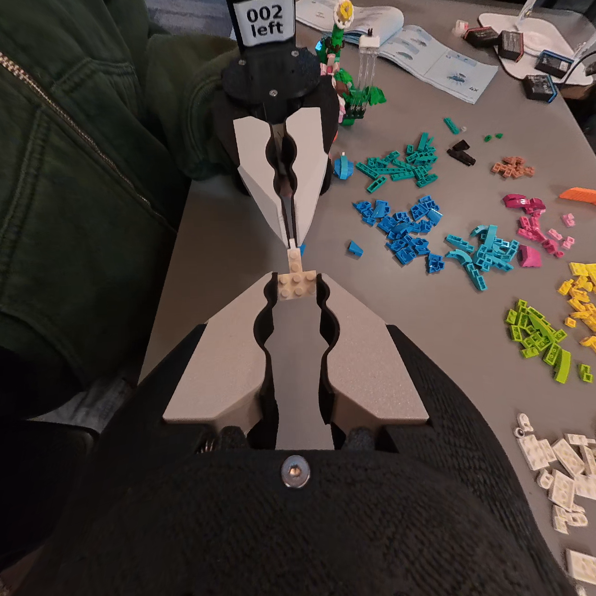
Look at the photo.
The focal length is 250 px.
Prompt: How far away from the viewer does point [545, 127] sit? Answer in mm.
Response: 398 millimetres

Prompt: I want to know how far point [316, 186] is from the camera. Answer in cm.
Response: 16.2 centimetres

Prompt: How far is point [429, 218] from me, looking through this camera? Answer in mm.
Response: 309 millimetres

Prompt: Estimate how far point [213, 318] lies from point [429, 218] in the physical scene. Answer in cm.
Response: 30.6 centimetres

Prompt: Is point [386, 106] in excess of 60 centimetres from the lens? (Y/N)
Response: N

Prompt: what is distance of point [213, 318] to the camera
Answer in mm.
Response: 98 millimetres

